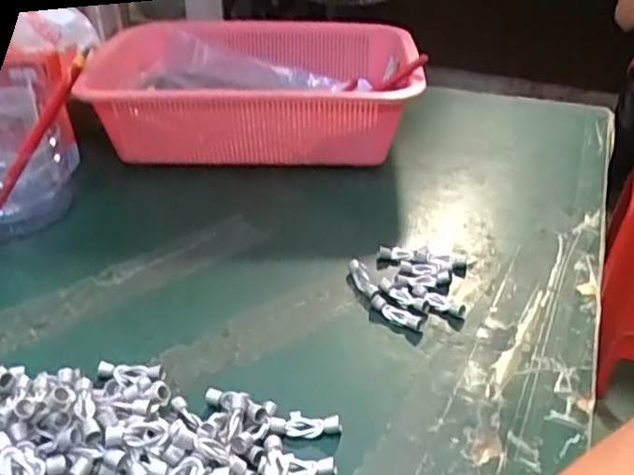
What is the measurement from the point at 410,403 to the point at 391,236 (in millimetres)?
173

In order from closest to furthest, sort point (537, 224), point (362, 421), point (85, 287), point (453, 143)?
point (362, 421), point (85, 287), point (537, 224), point (453, 143)

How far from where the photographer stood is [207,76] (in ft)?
2.209

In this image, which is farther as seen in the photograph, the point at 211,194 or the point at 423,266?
the point at 211,194

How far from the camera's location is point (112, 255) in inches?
19.03

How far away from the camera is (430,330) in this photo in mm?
418

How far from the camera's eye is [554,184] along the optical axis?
23.06 inches

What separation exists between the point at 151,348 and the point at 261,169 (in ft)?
0.746

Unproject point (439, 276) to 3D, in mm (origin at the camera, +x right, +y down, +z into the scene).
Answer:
(84, 26, 457)

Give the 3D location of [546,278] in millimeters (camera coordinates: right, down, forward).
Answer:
(161, 28, 469)

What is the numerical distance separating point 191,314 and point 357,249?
5.29 inches

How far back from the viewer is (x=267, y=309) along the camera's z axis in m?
0.432

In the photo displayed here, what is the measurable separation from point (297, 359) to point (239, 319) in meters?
0.052

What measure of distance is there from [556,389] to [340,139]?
27.6 centimetres

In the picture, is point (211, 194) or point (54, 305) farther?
point (211, 194)

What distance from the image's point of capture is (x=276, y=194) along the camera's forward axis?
55.0cm

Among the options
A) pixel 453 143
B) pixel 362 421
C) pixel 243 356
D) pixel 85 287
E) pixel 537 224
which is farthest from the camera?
pixel 453 143

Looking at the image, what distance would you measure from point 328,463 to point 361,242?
210 millimetres

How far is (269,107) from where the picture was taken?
536 mm

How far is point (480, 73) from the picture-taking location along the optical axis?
84.95 inches

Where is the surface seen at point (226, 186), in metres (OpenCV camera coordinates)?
(-0.076, -0.043, 0.565)

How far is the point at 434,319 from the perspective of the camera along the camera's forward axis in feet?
1.393

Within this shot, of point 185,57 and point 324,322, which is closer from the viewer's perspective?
point 324,322
